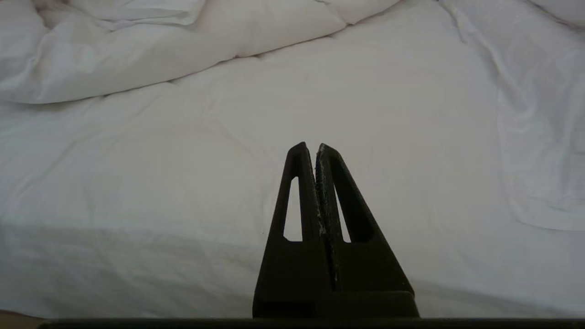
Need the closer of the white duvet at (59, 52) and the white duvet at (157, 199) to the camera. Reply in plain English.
Pretty sure it's the white duvet at (157, 199).

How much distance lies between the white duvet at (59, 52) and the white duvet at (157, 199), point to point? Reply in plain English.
roughly 11.8 inches

